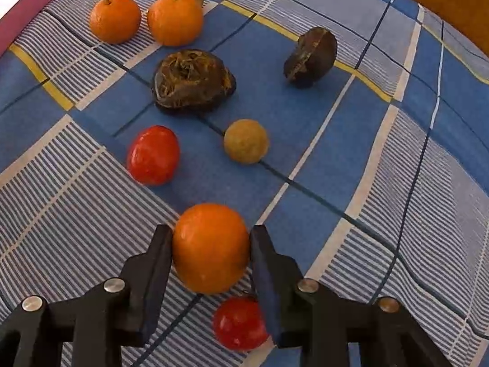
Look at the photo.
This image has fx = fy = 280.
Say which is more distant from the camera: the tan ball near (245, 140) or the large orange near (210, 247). The tan ball.
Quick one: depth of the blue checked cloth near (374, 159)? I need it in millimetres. 154 mm.
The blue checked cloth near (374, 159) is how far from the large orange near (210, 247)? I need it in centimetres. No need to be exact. 12 cm.
